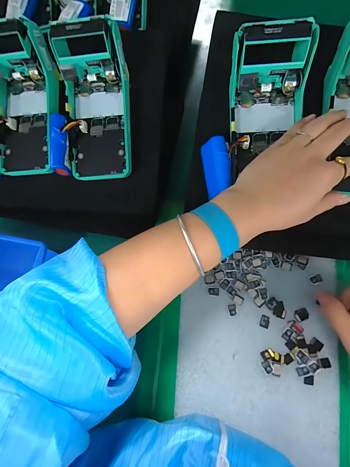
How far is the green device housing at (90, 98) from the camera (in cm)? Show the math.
Edges: (82, 18), (109, 179)
Real size ≈ 20.2 cm
Size in the image = √((109 − 82)² + (179 − 18)²) = 163 px
Focal length ≈ 240 px
Distance = focal length × real size / size in the image = 240 × 20.2 / 163 = 29.7 cm
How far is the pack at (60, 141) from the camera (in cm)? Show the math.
Edges: (56, 113), (61, 175)
Real size ≈ 7.7 cm
Size in the image = √((61 − 56)² + (175 − 113)²) = 62 px
Distance = focal length × real size / size in the image = 240 × 7.7 / 62 = 29.8 cm
